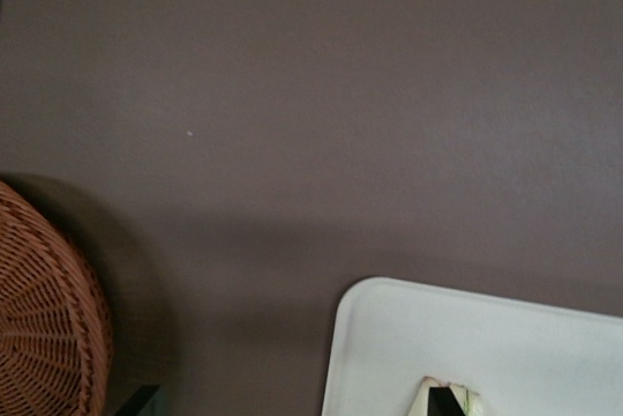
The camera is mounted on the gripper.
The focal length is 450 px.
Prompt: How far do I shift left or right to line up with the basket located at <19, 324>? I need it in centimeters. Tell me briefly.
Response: Estimate: 25.3 cm to the left.

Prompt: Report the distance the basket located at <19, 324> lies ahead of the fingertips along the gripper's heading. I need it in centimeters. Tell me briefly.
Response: 21.0 cm or so.

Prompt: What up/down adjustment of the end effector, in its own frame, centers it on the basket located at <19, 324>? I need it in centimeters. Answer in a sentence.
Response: You'd move 4.7 cm down.

